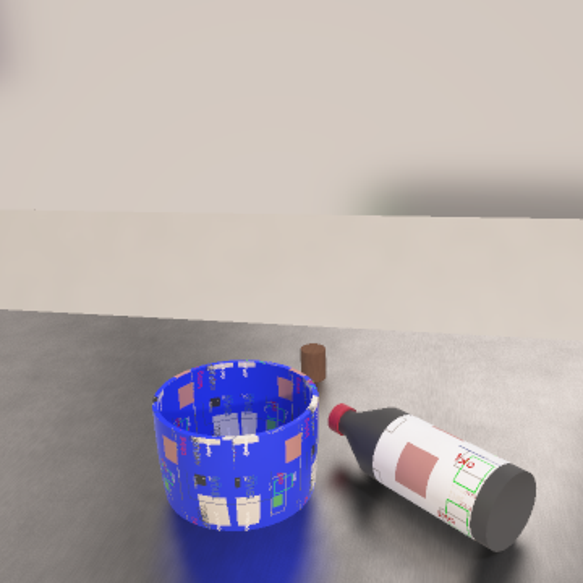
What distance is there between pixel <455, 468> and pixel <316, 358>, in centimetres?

30 centimetres

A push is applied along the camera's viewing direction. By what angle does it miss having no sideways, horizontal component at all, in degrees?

71 degrees

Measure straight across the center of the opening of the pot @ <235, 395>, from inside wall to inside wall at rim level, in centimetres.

14 centimetres

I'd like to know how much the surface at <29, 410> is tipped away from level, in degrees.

0 degrees

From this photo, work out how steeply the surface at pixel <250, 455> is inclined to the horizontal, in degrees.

89 degrees

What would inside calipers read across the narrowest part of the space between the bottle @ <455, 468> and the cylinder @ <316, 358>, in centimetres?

14 centimetres

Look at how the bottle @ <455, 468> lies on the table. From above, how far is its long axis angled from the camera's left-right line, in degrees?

50 degrees

